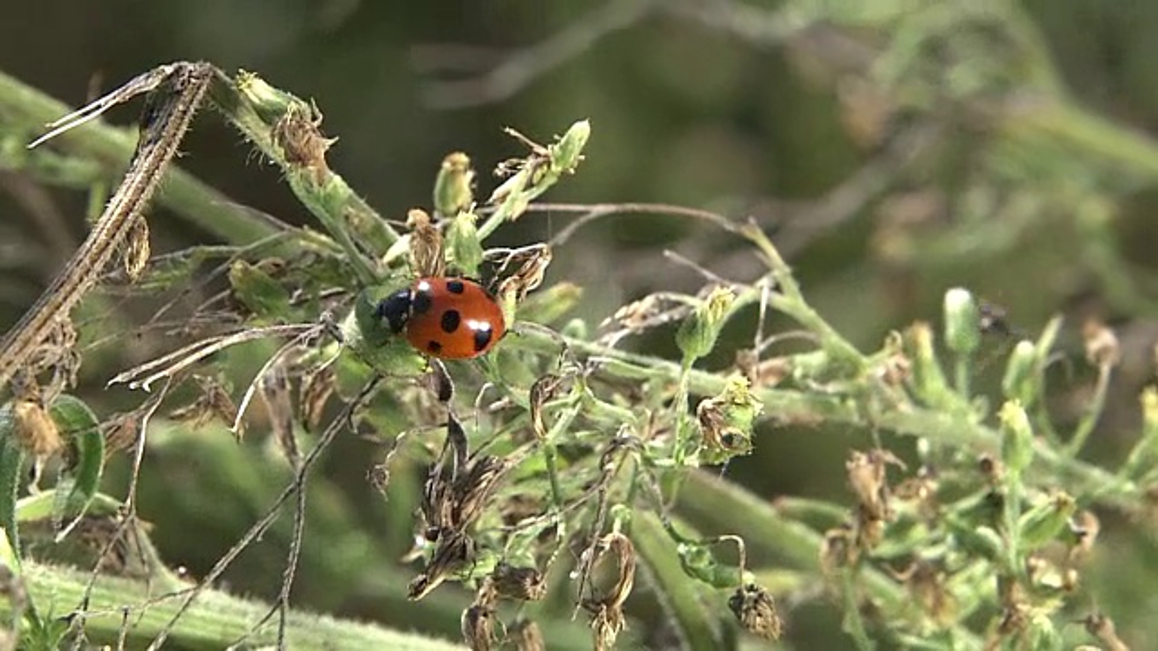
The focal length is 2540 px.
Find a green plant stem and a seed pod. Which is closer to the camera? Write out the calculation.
Green plant stem: at (858, 416), depth ≈ 16.5 cm
Seed pod: at (728, 422), depth ≈ 14.0 cm
Compare the depths: 14.0 < 16.5
Closer to the camera: seed pod
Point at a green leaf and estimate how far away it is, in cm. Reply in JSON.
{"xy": [85, 460], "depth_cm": 14.0}
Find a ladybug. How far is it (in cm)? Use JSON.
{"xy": [446, 317], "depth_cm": 13.5}
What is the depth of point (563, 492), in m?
0.148
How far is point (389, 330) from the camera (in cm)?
13.8
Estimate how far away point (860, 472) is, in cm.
15.7
